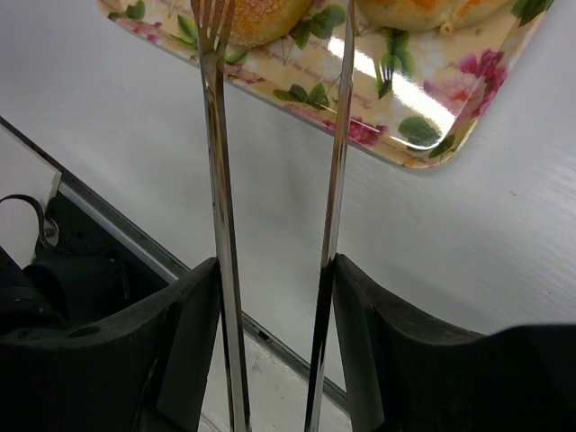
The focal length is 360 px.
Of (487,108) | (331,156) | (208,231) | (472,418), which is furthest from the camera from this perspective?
(208,231)

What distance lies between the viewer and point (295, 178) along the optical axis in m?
0.235

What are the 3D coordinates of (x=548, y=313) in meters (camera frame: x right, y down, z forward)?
(0.136, 0.050, 0.185)

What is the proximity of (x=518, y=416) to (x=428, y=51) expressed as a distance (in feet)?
0.675

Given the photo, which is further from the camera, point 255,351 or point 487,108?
point 255,351

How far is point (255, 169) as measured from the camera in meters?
0.247

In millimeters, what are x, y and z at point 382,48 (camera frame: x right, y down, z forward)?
(54, -98, 204)

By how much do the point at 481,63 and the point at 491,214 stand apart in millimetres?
80

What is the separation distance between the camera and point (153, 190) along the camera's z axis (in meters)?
0.286

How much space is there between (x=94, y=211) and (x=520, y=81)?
0.328 m

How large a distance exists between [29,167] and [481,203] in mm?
388

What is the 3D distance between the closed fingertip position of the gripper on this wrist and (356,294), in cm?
5.6

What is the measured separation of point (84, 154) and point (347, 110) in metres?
0.241

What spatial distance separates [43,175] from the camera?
1.093 feet

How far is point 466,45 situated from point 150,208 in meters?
0.246

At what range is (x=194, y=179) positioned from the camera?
268 millimetres

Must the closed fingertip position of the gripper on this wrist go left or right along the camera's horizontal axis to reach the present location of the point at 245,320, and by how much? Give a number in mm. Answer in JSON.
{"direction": "left", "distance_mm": 28}

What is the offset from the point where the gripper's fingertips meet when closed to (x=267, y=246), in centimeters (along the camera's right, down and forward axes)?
(-1.0, 0.0, 10.0)

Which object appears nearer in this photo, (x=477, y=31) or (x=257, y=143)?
(x=477, y=31)

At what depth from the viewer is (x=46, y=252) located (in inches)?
13.26

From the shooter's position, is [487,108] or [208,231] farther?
[208,231]

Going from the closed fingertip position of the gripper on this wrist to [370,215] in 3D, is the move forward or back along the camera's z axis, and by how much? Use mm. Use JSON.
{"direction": "forward", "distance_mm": 69}

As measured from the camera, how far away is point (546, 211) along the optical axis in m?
0.181

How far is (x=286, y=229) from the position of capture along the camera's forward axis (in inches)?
9.52

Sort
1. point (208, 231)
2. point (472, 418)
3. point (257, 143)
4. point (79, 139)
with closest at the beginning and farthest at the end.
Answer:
point (472, 418), point (257, 143), point (208, 231), point (79, 139)

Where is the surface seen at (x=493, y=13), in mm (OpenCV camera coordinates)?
(103, -104, 178)

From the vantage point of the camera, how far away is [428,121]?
0.651 ft
